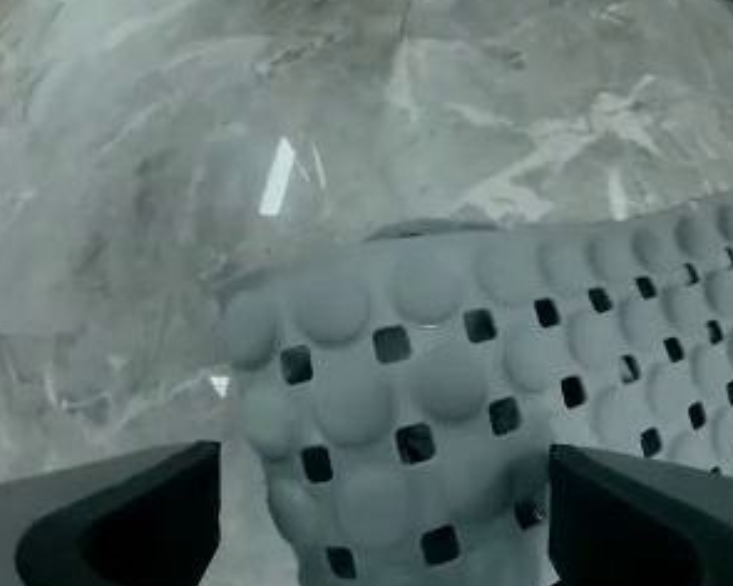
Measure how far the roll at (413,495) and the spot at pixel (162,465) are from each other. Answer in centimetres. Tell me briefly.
approx 6.2 centimetres
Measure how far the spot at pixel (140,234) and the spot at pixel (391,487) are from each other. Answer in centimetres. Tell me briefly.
approx 18.6 centimetres
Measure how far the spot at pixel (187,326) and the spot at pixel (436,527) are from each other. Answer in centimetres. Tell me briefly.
approx 14.3 centimetres
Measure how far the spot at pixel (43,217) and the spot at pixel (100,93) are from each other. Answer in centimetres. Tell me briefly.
approx 10.6 centimetres
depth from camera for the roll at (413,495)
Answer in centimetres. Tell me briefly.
It's about 9.3 centimetres away.
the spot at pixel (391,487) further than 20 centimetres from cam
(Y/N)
N.
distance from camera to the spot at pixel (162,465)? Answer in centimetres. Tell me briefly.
Somewhere near 6.5 centimetres.
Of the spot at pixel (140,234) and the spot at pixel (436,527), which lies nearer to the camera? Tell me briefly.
The spot at pixel (436,527) sits closer.
